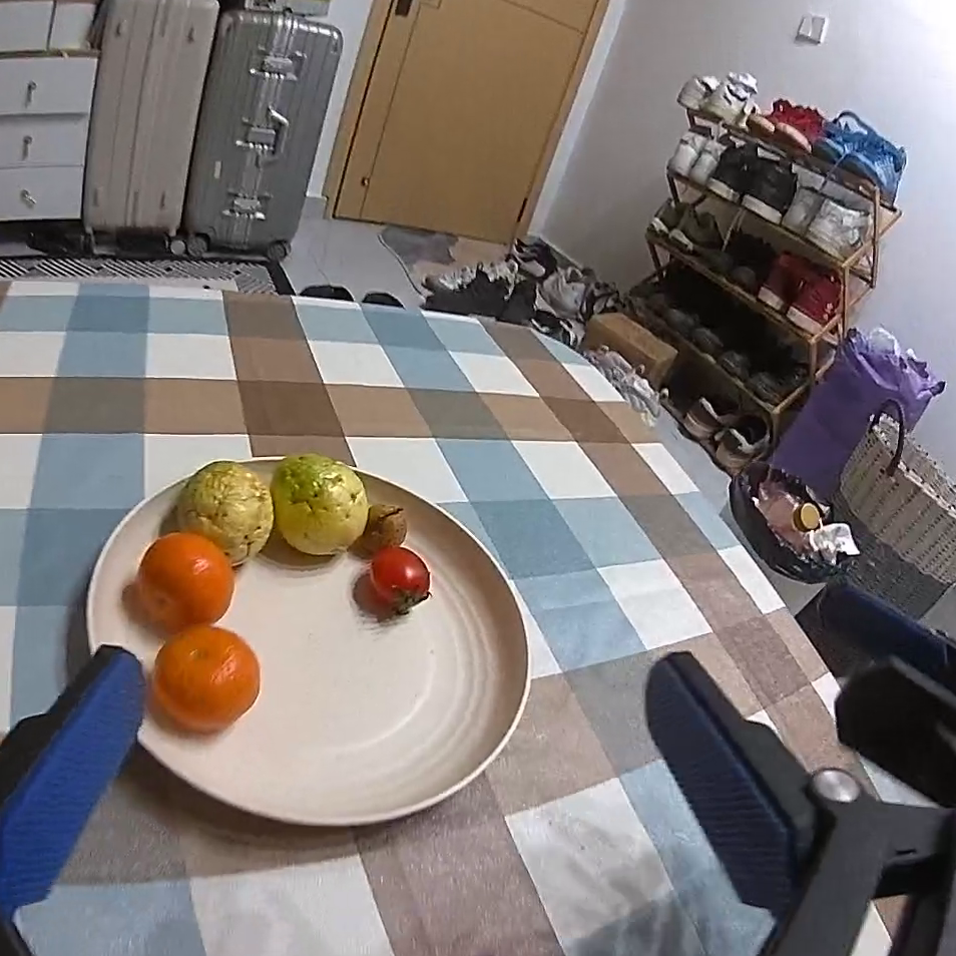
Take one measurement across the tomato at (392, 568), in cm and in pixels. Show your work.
Actual span ≈ 3.6 cm
Endpoints: (380, 550), (417, 604)
Span in pixels = sqrt((417 - 380)^2 + (604 - 550)^2) = 65 px
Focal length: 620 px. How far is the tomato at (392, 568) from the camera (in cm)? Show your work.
Depth = focal length * actual span / span in pixels = 620 * 3.6 / 65 = 34.3 cm
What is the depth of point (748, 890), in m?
0.06
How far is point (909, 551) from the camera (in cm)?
95.4
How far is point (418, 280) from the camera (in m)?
2.29
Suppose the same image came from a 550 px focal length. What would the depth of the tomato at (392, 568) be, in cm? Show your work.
Depth = focal length * actual span / span in pixels = 550 * 3.6 / 65 = 30.5 cm
